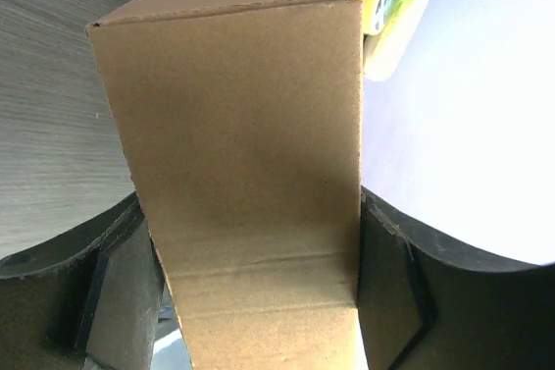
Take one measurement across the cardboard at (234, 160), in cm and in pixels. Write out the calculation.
True size: about 5.8 cm
Opposite edges: (126, 160), (360, 160)
Size in pixels = 360 - 126 = 234 px
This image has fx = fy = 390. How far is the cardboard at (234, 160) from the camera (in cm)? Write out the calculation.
Depth = focal length * true size / size in pixels = 390 * 5.8 / 234 = 9.7 cm
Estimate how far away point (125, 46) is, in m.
0.08
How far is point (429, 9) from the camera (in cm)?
83.5
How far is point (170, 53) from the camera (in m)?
0.08
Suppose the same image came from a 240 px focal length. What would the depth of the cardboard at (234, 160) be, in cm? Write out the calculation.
Depth = focal length * true size / size in pixels = 240 * 5.8 / 234 = 5.9 cm
